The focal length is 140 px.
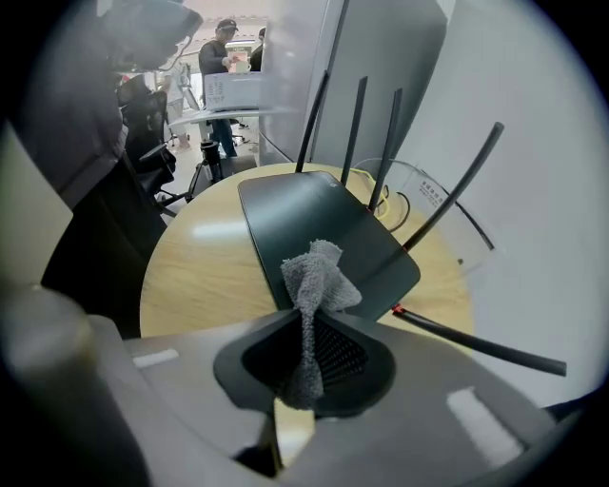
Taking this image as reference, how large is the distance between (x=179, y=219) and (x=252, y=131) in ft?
10.813

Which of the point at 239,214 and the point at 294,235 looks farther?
the point at 239,214

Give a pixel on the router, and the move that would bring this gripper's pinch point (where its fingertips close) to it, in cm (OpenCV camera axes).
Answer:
(315, 223), offset (1.9, -7.5, 7.1)

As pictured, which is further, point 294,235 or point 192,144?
point 192,144

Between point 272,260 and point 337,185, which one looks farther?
point 337,185

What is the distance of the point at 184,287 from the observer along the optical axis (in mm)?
142

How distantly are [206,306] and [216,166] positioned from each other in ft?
2.311

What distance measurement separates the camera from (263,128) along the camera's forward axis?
24.23 inches

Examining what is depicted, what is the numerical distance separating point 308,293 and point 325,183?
7.70 inches

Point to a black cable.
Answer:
(475,343)

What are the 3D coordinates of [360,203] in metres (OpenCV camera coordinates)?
(0.087, -0.061, 0.219)

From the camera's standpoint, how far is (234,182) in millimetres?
281

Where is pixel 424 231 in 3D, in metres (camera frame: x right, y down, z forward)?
(0.152, -0.012, 0.153)

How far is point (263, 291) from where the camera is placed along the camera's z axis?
16.1cm

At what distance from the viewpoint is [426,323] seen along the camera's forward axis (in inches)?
4.22

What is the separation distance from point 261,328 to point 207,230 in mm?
191

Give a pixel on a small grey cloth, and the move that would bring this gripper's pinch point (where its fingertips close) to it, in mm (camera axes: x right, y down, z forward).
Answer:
[319, 276], offset (18, -24, 8)

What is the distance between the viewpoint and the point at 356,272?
0.144 meters

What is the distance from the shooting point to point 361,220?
0.639ft

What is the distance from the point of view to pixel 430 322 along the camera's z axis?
0.105 m
